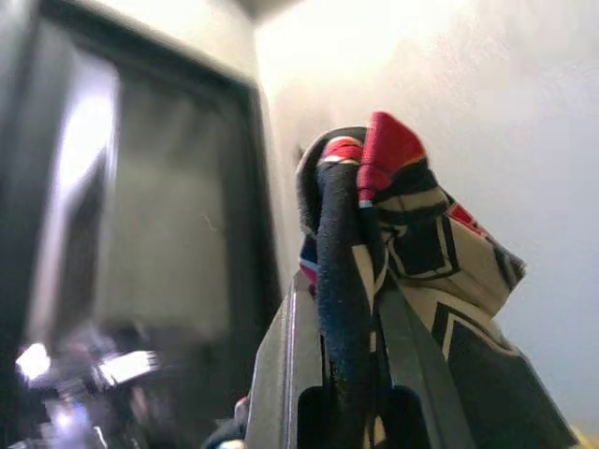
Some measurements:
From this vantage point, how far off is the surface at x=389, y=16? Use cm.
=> Depth: 85.1 cm.
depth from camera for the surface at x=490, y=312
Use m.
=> 0.119 m from the camera.
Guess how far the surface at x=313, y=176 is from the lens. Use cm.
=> Estimated at 8.5 cm.
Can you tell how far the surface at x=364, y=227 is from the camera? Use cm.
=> Close to 7.4 cm.
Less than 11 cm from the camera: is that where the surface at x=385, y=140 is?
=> Yes.
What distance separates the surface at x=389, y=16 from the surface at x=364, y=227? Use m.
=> Close to 0.924 m.
